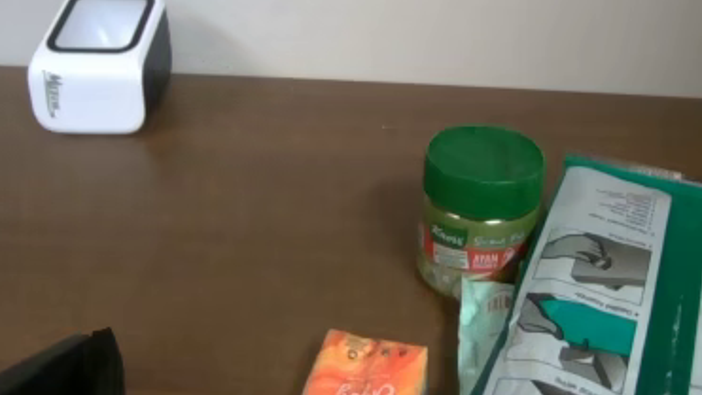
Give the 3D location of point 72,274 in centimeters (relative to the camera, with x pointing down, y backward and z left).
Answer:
(4.5, -38.1, 16.2)

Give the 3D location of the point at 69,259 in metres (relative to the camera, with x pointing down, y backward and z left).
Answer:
(0.037, -0.392, 0.169)

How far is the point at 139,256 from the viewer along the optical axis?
0.393m

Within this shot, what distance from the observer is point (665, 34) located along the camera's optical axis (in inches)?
22.04

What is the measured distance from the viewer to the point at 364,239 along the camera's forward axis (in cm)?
40.5

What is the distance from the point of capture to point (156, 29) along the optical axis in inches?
21.06

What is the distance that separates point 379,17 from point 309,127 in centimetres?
13.8

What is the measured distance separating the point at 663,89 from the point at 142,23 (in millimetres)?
501

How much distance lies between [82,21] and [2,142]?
11.9 cm

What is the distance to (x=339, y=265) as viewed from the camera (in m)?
0.384

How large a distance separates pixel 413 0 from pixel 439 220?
317 millimetres

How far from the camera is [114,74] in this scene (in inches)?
19.62

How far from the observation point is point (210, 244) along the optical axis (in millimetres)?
403

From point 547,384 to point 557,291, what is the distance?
4.9 cm

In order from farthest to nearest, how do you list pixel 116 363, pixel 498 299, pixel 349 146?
1. pixel 349 146
2. pixel 498 299
3. pixel 116 363

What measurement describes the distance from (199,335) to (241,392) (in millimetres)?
46

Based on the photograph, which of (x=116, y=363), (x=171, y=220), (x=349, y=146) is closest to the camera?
(x=116, y=363)

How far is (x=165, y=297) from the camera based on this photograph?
362mm

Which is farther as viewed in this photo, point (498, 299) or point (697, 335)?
point (498, 299)

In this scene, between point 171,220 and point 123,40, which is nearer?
point 171,220

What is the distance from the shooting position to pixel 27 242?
0.405m

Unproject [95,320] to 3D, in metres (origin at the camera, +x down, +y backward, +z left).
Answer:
(0.065, -0.349, 0.136)

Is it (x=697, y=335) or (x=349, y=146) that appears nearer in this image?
(x=697, y=335)
